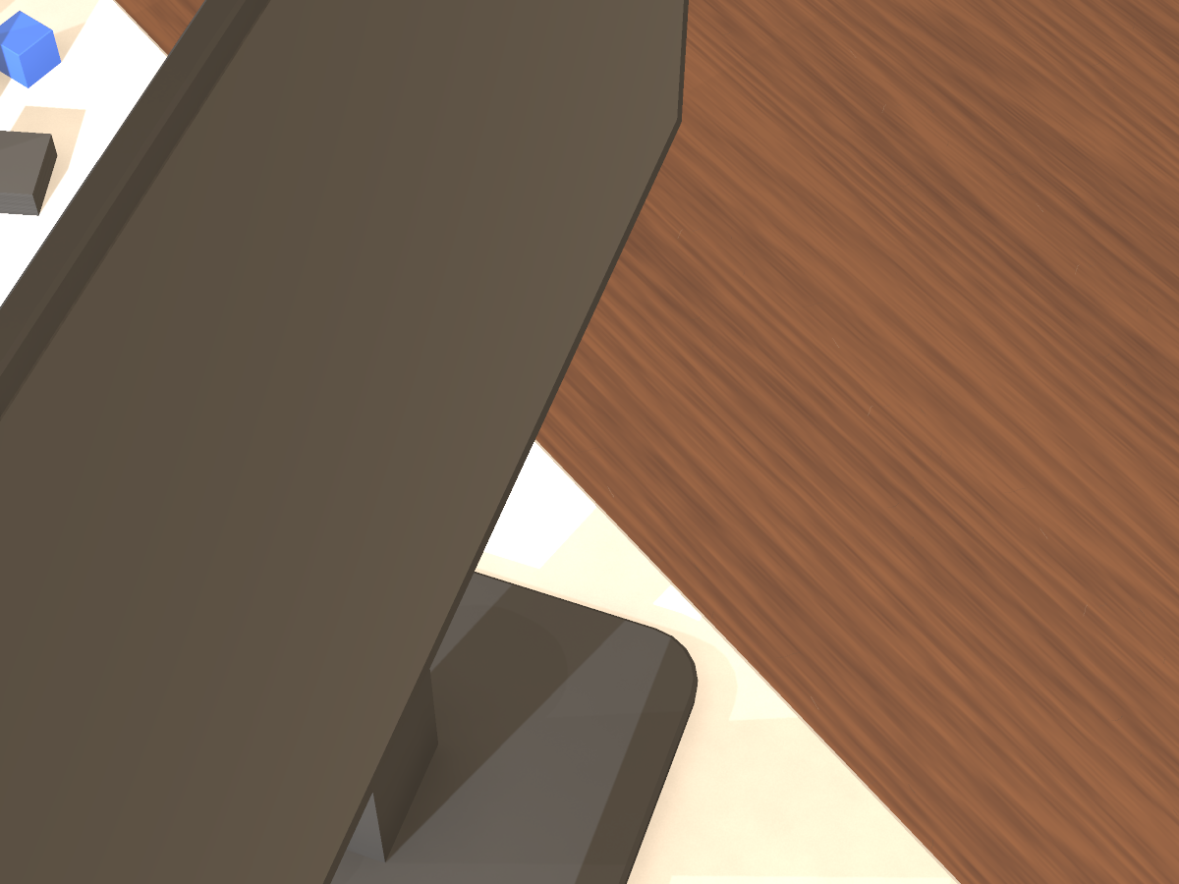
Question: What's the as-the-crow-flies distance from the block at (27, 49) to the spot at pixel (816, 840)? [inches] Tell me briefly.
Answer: Around 22.0 inches.

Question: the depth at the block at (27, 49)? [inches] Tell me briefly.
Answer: It's about 42.3 inches away.

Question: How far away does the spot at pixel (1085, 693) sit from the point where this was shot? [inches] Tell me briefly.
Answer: I'd estimate 65.6 inches.

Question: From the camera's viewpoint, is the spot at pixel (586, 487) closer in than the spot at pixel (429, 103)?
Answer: no

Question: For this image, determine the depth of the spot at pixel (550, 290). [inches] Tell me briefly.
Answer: 30.9 inches.

